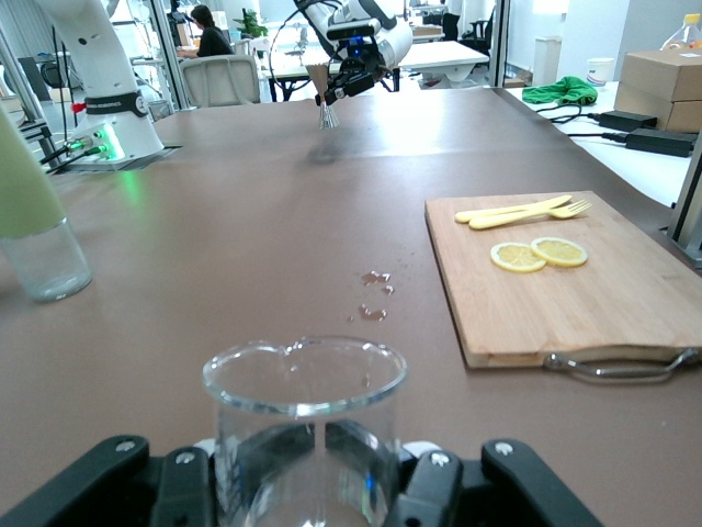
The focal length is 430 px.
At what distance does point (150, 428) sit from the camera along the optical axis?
321mm

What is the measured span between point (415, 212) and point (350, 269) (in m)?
0.179

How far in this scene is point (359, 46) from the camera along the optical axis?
85.5 cm

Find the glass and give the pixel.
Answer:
[303, 422]

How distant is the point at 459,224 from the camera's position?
0.541 m

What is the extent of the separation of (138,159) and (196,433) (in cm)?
88.9

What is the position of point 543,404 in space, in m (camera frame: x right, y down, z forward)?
(0.140, 0.103, 0.313)

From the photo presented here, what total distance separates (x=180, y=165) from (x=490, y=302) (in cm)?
79.9

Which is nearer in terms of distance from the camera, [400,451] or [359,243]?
[400,451]

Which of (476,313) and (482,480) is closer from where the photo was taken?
(482,480)

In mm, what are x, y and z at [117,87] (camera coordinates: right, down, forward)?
(-517, -390, 921)

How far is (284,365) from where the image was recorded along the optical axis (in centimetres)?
15.8

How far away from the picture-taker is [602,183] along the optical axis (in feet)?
2.188

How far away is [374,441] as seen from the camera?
0.371ft

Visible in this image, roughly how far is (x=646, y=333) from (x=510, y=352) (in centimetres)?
11.6

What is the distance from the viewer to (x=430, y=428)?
0.991 ft

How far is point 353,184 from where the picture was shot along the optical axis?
2.448 ft

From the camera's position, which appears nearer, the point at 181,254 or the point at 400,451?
the point at 400,451
